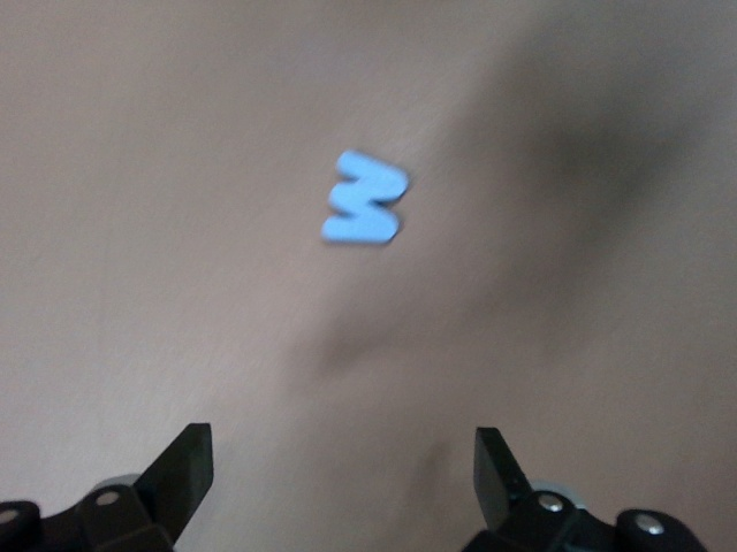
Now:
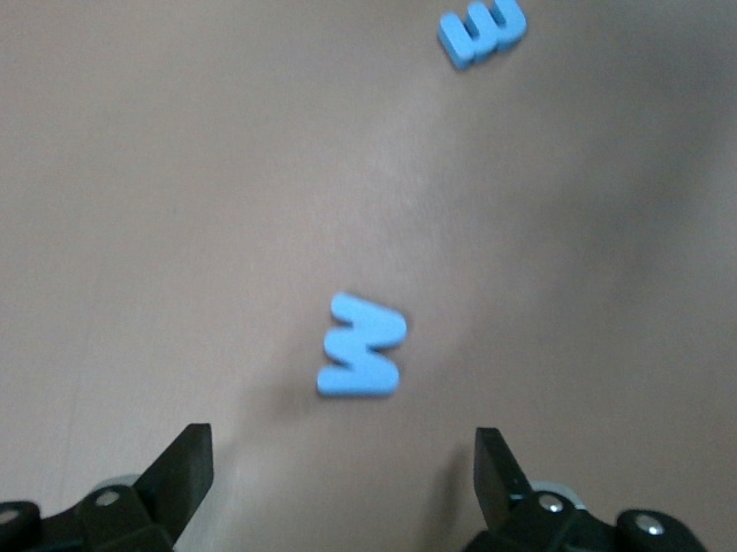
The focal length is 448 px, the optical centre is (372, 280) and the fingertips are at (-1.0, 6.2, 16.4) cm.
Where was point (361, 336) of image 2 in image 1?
[366, 190]
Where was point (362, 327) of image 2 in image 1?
[366, 182]
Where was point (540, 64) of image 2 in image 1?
out of view
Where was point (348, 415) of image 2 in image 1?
[349, 261]
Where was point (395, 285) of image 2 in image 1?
[398, 146]
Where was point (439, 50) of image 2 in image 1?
out of view
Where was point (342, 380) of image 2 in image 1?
[346, 228]
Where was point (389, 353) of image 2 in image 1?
[391, 206]
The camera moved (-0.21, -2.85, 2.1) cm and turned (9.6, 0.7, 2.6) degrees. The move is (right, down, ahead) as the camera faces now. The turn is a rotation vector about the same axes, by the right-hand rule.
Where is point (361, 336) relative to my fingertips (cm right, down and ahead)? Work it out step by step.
Match in image 1: (366, 190)
Lens distortion: small
Without the rotation = (366, 190) rotated by (-9.6, -0.7, -2.6) degrees = (358, 267)
Shift in y = 267 - 336 = -69 px
Pixels from centre = 267 - 280 = -13 px
Depth = (focal length · move down - pixels from centre · move ahead) / shift = (448 · (-2.85) - (-13) · 2.1) / (-69) = (-1276.8 - (-27.3)) / (-69) = -1249.5 / (-69) = 18.1 cm
Right of the camera = (x - centre x) · depth / focal length = (361 - 372) · 18.1 / 448 = -0.4 cm
Down from the camera = (y - centre y) · depth / focal length = (336 - 280) · 18.1 / 448 = 2.3 cm
From the fingertips = (right, down, depth) - fingertips = (-0.4, 2.3, 18.1) - (-1.0, 6.2, 16.4) = (0.6, -3.9, 1.7) cm
Between the fingers? no
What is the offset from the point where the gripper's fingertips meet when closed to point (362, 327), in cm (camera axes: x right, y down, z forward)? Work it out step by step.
Match in image 1: (366, 182)
Lens distortion: small
Without the rotation = (366, 182) rotated by (-9.6, -0.7, -2.6) degrees = (358, 259)
Shift in y = 259 - 327 = -68 px
Pixels from centre = 259 - 280 = -21 px
Depth = (focal length · move down - pixels from centre · move ahead) / shift = (448 · (-2.85) - (-21) · 2.1) / (-68) = (-1276.8 - (-44.1)) / (-68) = -1232.7 / (-68) = 18.1 cm
Right of the camera = (x - centre x) · depth / focal length = (362 - 372) · 18.1 / 448 = -0.4 cm
Down from the camera = (y - centre y) · depth / focal length = (327 - 280) · 18.1 / 448 = 1.9 cm
From the fingertips = (right, down, depth) - fingertips = (-0.4, 1.9, 18.1) - (-1.0, 6.2, 16.4) = (0.6, -4.3, 1.7) cm
Between the fingers? no
